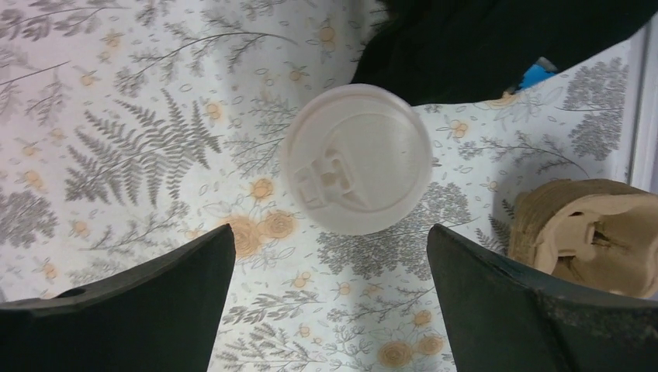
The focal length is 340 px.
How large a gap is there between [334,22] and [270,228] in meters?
0.193

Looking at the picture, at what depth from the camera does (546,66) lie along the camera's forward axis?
256 mm

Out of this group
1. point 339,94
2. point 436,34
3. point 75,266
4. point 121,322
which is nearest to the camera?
point 121,322

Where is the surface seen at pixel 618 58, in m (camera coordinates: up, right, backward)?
(0.114, 0.248, -0.288)

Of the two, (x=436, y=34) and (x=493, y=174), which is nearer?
(x=436, y=34)

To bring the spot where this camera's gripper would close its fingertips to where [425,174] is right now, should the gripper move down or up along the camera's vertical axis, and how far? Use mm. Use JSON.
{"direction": "up", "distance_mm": 27}

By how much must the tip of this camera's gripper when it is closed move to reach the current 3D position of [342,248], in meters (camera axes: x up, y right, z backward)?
(-0.040, 0.011, -0.187)

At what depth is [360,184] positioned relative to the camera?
19.4 cm

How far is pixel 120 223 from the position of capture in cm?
32.3

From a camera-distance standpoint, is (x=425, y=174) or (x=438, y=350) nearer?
(x=425, y=174)

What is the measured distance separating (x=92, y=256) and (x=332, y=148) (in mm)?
295

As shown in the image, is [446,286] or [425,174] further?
[425,174]

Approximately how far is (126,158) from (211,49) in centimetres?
12.6

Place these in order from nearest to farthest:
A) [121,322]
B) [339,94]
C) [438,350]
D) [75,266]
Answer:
[121,322], [339,94], [75,266], [438,350]

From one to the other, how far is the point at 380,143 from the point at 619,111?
0.871 ft

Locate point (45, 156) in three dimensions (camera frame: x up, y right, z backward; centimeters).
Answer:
(3.0, -26.1, -30.1)

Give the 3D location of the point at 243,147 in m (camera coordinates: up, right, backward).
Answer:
(0.038, -0.080, -0.303)

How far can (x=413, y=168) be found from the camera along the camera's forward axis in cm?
19.1

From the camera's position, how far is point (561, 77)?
0.291 metres

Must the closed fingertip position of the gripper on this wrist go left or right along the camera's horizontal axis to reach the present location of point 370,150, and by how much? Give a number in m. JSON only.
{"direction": "right", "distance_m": 0.022}

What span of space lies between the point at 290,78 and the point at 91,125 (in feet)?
0.597

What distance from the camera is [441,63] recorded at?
9.74 inches

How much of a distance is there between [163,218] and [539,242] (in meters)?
0.329

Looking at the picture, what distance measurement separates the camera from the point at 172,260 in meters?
0.101

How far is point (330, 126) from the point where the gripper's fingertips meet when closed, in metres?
0.063

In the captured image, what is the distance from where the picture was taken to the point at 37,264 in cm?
33.4

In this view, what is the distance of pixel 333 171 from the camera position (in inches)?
7.52
